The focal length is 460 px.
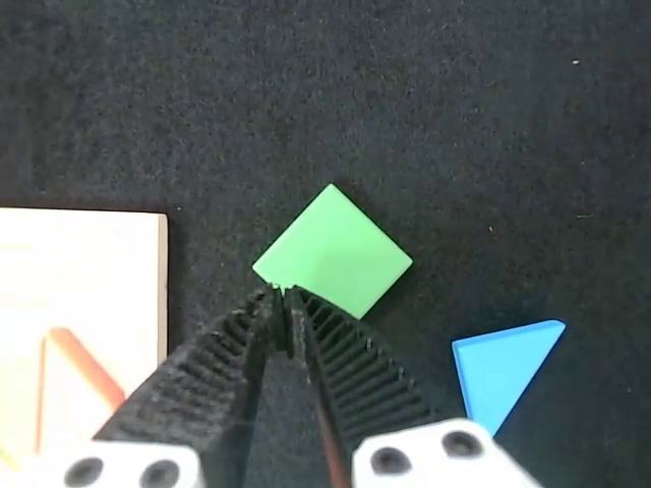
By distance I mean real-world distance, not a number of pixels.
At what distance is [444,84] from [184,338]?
116 millimetres

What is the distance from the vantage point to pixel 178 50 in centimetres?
14.7

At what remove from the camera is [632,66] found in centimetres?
14.7

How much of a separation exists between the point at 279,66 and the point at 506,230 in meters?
0.089

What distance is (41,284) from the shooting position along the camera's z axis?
0.147 m

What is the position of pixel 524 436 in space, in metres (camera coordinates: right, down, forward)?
(0.067, 0.065, 0.151)

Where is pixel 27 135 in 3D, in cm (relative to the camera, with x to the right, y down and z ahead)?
(-9.3, -3.2, 14.8)

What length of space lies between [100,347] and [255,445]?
59 millimetres

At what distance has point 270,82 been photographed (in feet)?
0.483

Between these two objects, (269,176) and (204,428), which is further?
(269,176)

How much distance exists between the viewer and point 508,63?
0.483 feet

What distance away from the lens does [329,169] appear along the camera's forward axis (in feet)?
0.486

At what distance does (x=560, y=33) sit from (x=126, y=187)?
14.7 cm

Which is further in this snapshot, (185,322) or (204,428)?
(185,322)

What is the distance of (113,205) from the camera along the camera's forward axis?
0.148 metres

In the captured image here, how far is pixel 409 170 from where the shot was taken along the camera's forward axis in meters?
0.148

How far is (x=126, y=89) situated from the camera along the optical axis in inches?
5.80

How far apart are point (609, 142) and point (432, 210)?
6.0cm

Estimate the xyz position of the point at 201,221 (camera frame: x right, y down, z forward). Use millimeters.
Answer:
(-38, -5, 149)

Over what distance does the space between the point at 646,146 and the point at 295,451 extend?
0.150 meters

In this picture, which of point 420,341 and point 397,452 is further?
point 420,341
